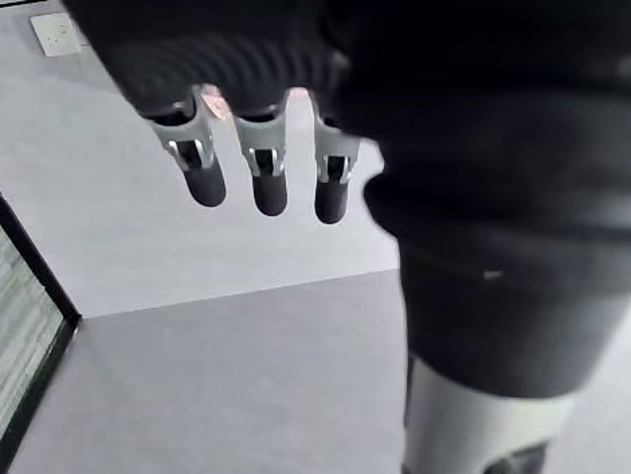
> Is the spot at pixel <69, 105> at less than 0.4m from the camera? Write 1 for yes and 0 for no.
0
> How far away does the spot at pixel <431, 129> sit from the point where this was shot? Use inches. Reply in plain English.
The estimated depth of the spot at pixel <431, 129> from the camera is 4in.
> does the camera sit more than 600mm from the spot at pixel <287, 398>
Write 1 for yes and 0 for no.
1
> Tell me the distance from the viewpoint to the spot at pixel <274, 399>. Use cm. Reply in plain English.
The distance between the lens and the spot at pixel <274, 399> is 94cm.
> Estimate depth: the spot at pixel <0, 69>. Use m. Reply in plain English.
From the lens, the spot at pixel <0, 69> is about 0.96m away.
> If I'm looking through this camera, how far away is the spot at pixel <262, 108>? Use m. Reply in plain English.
The spot at pixel <262, 108> appears at a camera distance of 0.15m.
